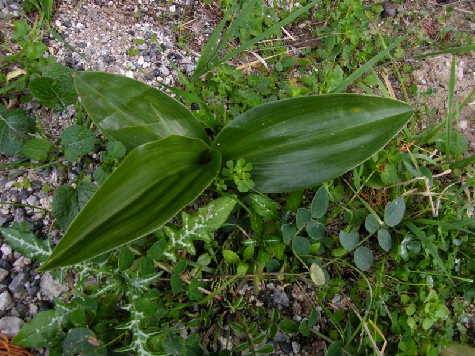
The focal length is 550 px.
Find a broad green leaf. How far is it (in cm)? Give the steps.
Pixel: (311, 138)
Edges: (222, 154), (411, 115)
Size in the image = √((411 − 222)² + (154 − 115)²) = 193 px
True size ≈ 15.7 cm
Distance from the camera = focal length × true size ÷ size in the image = 550 × 15.7 ÷ 193 = 44.7 cm
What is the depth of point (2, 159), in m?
0.486
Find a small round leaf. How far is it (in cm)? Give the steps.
Pixel: (394, 212)
Edges: (388, 225), (401, 197)
Size in the image = √((401 − 388)² + (225 − 197)²) = 31 px
True size ≈ 2.8 cm
Distance from the camera = focal length × true size ÷ size in the image = 550 × 2.8 ÷ 31 = 49.7 cm
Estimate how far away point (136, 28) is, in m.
0.546
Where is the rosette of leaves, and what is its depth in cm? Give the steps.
Pixel: (198, 164)
Edges: (40, 267), (411, 110)
Size in the image = √((411 − 40)² + (267 − 110)²) = 403 px
True size ≈ 32.5 cm
Distance from the camera = focal length × true size ÷ size in the image = 550 × 32.5 ÷ 403 = 44.4 cm
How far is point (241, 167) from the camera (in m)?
0.455
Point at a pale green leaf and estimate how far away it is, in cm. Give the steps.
Pixel: (141, 198)
Edges: (41, 267), (217, 152)
Size in the image = √((217 − 41)² + (267 − 152)²) = 210 px
True size ≈ 15.7 cm
Distance from the camera = focal length × true size ÷ size in the image = 550 × 15.7 ÷ 210 = 41.1 cm
